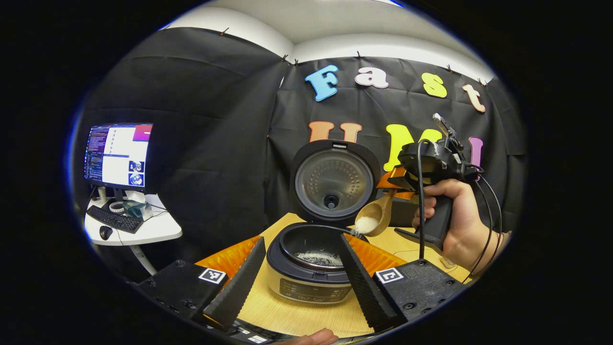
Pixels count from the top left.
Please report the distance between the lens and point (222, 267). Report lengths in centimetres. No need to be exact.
~7 centimetres

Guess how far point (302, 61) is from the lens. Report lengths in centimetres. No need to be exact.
~95 centimetres

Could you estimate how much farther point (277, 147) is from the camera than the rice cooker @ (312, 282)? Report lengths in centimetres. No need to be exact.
~77 centimetres

